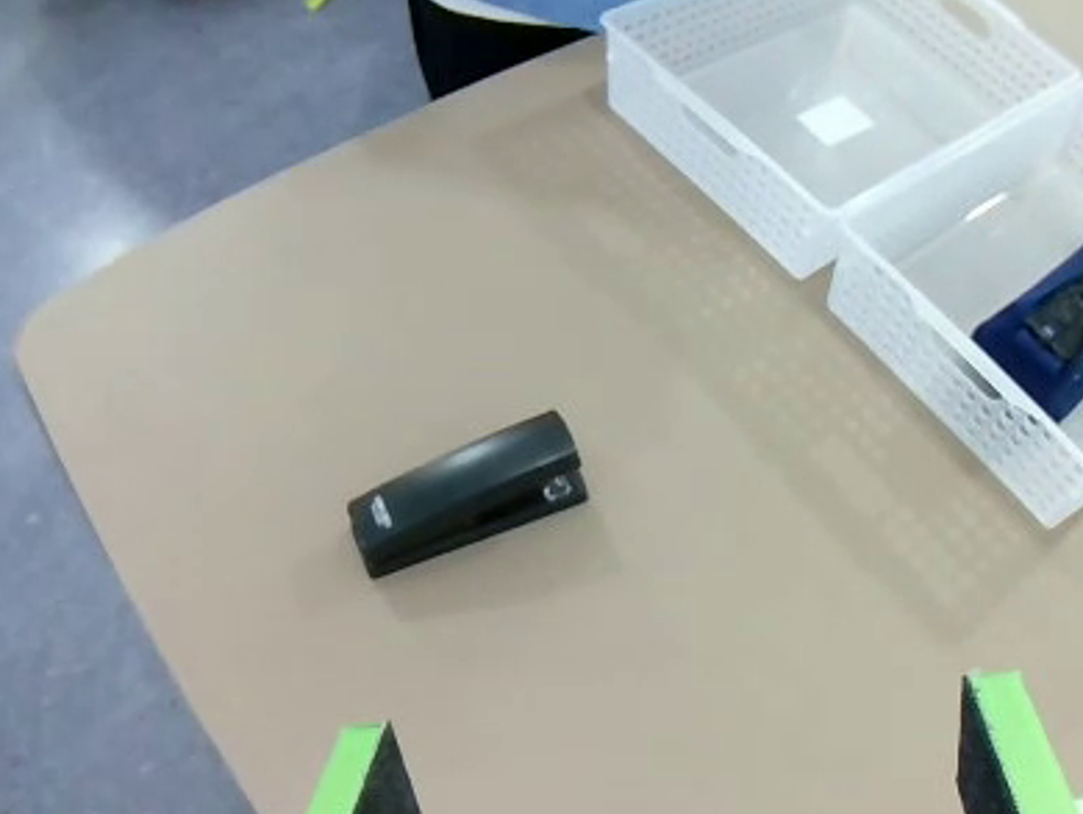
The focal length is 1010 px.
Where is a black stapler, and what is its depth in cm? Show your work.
Pixel: (506, 479)
Edge pixels: (352, 535), (577, 452)
Apparent span = sqrt((577 - 352)**2 + (535 - 452)**2) = 240 px
True span ~ 11.5 cm
Distance = focal length * true span / apparent span = 1010 * 11.5 / 240 = 48.4 cm
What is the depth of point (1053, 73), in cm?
66.9
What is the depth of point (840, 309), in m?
0.598
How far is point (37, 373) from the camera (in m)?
0.532
